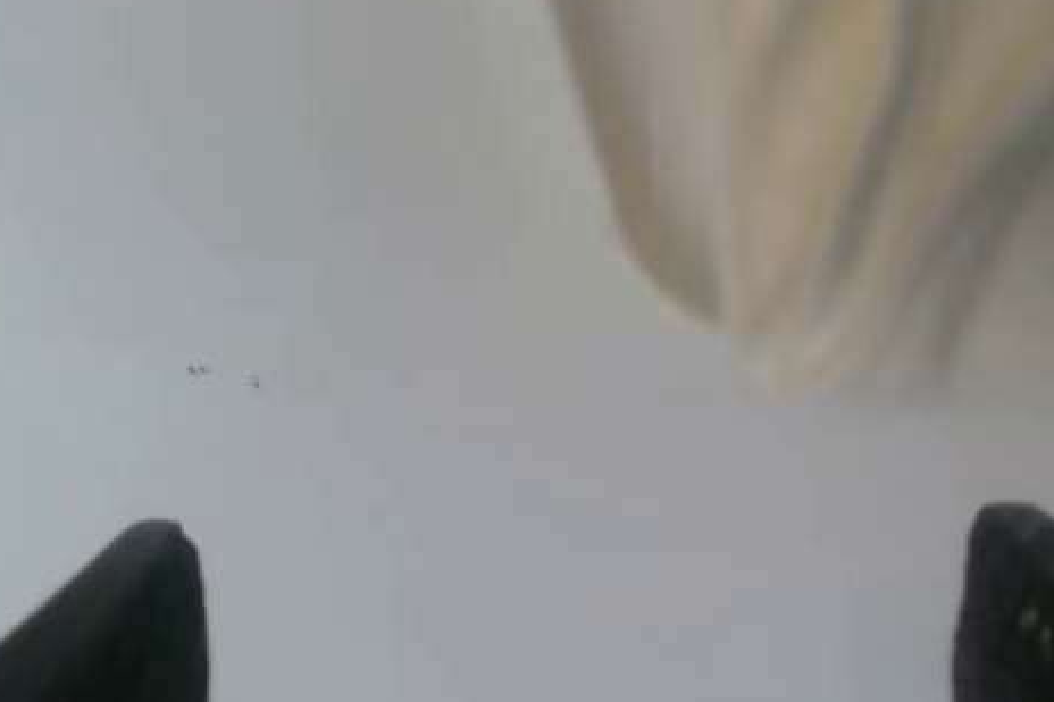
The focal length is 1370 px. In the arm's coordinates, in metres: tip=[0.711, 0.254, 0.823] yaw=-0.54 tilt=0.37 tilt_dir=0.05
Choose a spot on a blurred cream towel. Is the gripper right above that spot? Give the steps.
Blurred cream towel: at (855, 21)
Spot straight below the gripper: (358, 313)
Gap right in the image ≈ 0.077 m
Gap up in the image ≈ 0.043 m
Image right, in the arm's axes = (cos(yaw), sin(yaw)) = (cos(-0.54), sin(-0.54)) = (0.858, -0.514)
Image up, in the arm's axes = (-sin(yaw), cos(yaw)) = (0.514, 0.858)
Move = gap right · image right + gap up · image up = 0.077 · (0.858, -0.514) + 0.043 · (0.514, 0.858) = (0.088, -0.003) m
Goal = tip + move = (0.711, 0.254) + (0.088, -0.003) = (0.799, 0.251) m
Length of the move = √(0.088² + (-0.003)²) = 0.088 m
Lined up (within 0.02 m)? 0.088 ≥ 0.02, so no
